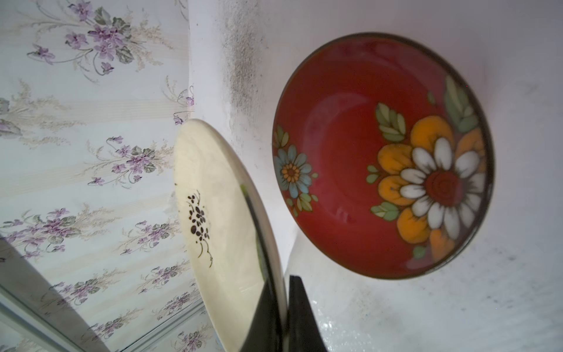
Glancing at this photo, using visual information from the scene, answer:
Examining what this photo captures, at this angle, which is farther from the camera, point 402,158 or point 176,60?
point 176,60

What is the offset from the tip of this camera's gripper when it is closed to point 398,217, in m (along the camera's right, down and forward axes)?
(0.078, -0.024, 0.038)

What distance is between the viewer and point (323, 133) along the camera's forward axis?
164 millimetres

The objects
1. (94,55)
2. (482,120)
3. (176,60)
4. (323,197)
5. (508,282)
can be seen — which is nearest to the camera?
(482,120)

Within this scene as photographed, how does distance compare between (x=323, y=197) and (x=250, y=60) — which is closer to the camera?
(x=323, y=197)

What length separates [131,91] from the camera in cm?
36.3

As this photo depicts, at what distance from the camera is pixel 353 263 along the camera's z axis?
0.510ft

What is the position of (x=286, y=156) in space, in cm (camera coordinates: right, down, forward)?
(0.5, -1.8, 19.9)

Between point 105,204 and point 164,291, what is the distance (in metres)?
0.447

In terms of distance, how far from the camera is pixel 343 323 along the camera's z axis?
23.1cm

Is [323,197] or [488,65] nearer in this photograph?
[488,65]

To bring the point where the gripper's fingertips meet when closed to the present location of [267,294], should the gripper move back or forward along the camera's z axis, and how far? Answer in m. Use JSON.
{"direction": "back", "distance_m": 0.018}

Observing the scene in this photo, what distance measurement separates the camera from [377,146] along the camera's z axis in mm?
134

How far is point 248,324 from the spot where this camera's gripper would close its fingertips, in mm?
64

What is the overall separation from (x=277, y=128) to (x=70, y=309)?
29.11 inches

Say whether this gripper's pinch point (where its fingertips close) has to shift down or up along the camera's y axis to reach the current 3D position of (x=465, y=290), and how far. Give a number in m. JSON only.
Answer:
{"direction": "down", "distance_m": 0.021}

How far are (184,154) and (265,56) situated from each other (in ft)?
0.427

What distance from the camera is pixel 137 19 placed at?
319 millimetres

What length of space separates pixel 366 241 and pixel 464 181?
0.074 metres

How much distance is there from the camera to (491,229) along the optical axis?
0.373 feet

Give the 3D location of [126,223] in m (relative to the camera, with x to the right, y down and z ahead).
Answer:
(-0.387, 0.113, 0.491)

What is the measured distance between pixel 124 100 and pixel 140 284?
551 mm

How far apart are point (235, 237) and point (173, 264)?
0.690 m

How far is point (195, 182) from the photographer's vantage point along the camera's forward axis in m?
0.159

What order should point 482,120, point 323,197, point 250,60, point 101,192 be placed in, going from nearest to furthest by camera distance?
1. point 482,120
2. point 323,197
3. point 250,60
4. point 101,192

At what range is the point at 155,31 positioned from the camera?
1.113ft

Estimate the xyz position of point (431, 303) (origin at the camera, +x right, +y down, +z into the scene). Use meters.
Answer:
(0.114, 0.091, 0.150)
